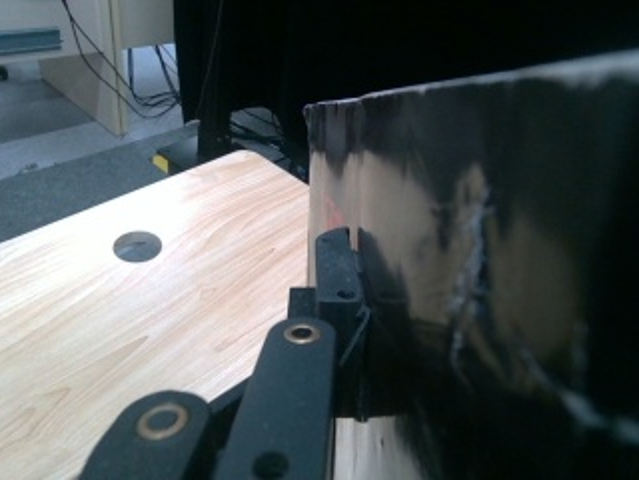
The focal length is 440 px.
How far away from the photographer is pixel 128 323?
0.40 m

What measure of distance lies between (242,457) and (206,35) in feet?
4.89

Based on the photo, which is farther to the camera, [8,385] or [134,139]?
[134,139]

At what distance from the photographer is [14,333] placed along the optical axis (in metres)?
0.37

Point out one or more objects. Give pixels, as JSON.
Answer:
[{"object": "magazine", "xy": [532, 261]}]

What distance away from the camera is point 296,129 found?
1.64 meters

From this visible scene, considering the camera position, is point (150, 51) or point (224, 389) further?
point (150, 51)

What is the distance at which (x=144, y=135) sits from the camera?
1701 millimetres

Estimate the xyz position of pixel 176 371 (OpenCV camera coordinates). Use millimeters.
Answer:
(-123, 113, 372)

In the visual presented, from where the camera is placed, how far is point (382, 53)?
1.28 meters

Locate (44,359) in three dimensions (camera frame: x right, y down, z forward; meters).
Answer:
(-0.228, 0.099, 0.355)

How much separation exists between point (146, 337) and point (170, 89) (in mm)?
1705

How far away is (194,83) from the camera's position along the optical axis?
144.4cm

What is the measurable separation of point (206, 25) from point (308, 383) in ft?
4.82

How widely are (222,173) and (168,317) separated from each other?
0.26m

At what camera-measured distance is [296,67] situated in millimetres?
1522

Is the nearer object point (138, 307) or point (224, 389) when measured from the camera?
point (224, 389)

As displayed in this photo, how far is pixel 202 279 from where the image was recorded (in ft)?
1.49
